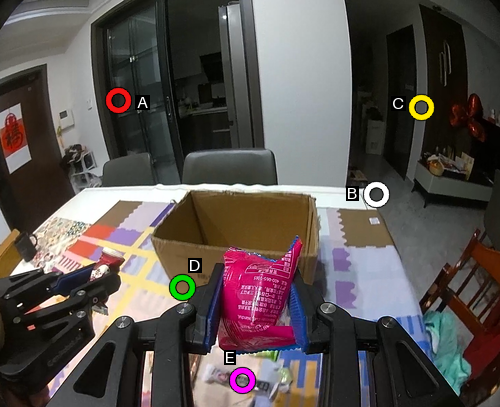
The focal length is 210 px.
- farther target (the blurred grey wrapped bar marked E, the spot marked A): the spot marked A
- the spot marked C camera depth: 156.6 cm
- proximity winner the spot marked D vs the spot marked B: the spot marked D
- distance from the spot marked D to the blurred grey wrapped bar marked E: 18.2 cm
